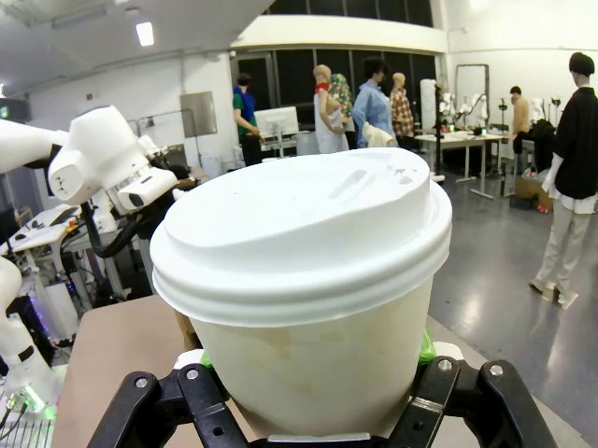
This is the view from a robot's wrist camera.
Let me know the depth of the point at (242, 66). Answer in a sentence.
The image puts the point at (242, 66) at a depth of 5.84 m.

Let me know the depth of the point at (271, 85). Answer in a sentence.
The image puts the point at (271, 85) at a depth of 6.08 m.

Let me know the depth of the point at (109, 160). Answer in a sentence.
The image puts the point at (109, 160) at a depth of 0.45 m.

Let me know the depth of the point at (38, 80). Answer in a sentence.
The image puts the point at (38, 80) at a depth of 3.99 m.

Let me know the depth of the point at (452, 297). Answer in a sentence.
The image puts the point at (452, 297) at a depth of 2.31 m.

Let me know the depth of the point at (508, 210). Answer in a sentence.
The image puts the point at (508, 210) at a depth of 3.78 m.

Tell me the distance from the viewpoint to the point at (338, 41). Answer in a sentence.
From the viewpoint of this photo, the point at (338, 41) is 6.01 m away.

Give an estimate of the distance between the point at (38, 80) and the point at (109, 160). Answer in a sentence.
The point at (38, 80) and the point at (109, 160) are 5.86 m apart.

